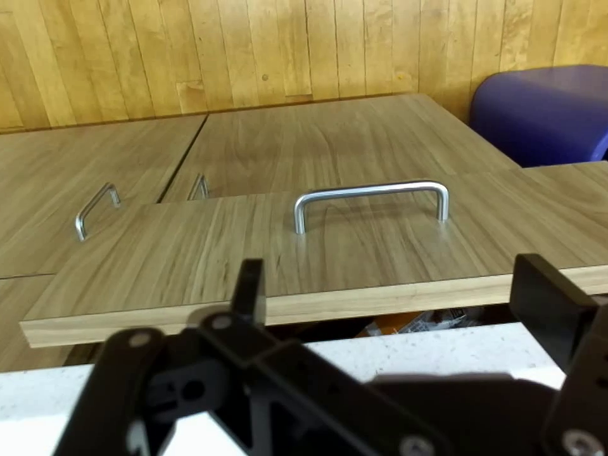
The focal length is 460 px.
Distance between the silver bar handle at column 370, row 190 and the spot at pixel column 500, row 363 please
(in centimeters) 14.3 cm
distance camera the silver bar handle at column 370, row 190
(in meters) 0.331 m
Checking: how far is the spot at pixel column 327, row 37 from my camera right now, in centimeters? 94.7 cm
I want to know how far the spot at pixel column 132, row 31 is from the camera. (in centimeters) 92.8 cm
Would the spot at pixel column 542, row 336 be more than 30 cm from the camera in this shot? no
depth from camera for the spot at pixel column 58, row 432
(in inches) 9.5 in
